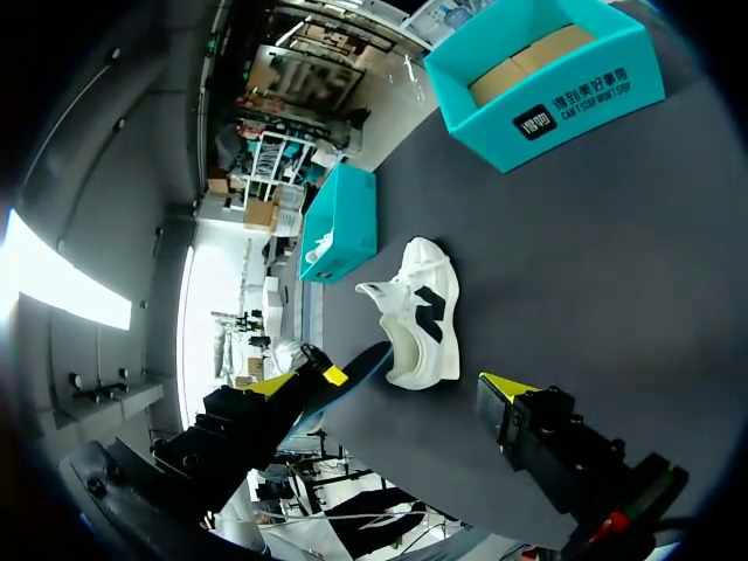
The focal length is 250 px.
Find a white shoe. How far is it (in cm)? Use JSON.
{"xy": [416, 303], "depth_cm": 41.2}
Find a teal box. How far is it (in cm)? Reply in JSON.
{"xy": [535, 117], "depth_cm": 22.9}
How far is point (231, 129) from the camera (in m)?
2.264
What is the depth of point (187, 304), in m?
3.487
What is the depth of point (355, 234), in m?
0.673
